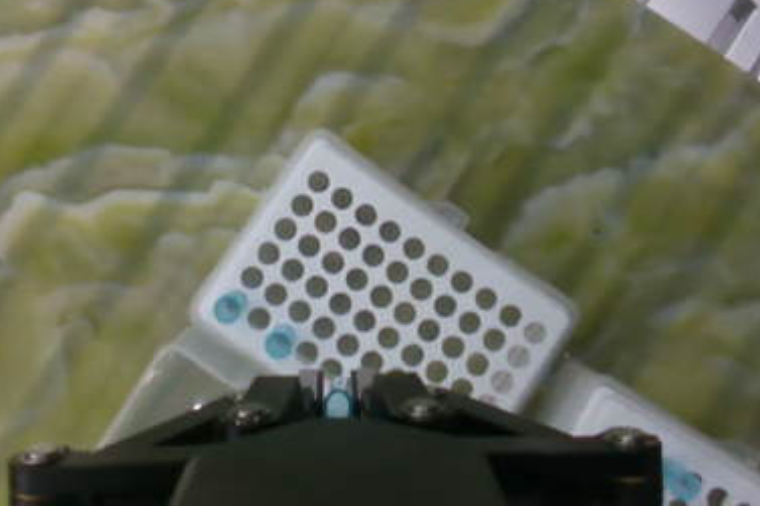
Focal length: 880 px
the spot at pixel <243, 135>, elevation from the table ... 0.0 inches
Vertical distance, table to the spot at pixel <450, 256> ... 2.0 inches
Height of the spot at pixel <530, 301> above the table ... 2.0 inches
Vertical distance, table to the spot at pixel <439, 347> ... 2.0 inches
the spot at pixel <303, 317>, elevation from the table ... 2.1 inches
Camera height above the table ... 14.4 inches
